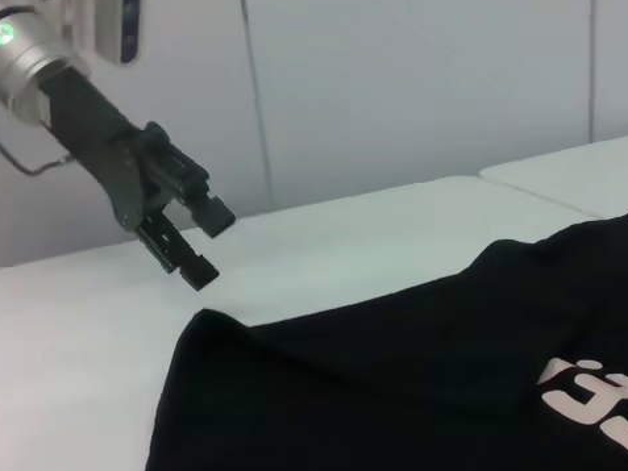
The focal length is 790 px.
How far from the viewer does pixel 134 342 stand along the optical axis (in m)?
0.545

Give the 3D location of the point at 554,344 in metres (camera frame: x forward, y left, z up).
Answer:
(0.465, -0.142, -0.064)

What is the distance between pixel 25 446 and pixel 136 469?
0.238 feet

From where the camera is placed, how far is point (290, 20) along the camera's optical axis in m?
0.844

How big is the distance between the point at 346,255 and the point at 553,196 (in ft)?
0.730

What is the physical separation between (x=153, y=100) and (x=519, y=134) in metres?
0.415

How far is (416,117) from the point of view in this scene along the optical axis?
898mm

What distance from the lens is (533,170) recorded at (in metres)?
0.833

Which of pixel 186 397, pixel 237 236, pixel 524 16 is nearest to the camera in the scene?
pixel 186 397

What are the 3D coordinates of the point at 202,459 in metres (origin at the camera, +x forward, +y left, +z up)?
(0.393, 0.054, -0.110)

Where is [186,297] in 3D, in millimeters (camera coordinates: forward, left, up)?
(609, 96, -47)

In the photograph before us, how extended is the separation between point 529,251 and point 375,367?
0.607ft

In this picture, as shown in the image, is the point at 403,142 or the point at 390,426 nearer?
the point at 390,426

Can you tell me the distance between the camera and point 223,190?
0.883m

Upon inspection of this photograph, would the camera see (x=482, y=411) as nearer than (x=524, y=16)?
Yes

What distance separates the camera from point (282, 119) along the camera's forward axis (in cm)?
87.3

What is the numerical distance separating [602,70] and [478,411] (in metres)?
0.640

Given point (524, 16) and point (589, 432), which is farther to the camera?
point (524, 16)

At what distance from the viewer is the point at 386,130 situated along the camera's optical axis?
0.896 m

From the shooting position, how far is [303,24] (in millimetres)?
847

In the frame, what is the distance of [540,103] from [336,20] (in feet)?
0.851

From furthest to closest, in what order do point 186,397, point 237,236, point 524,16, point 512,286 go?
point 524,16 → point 237,236 → point 512,286 → point 186,397

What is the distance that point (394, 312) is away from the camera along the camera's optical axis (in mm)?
525
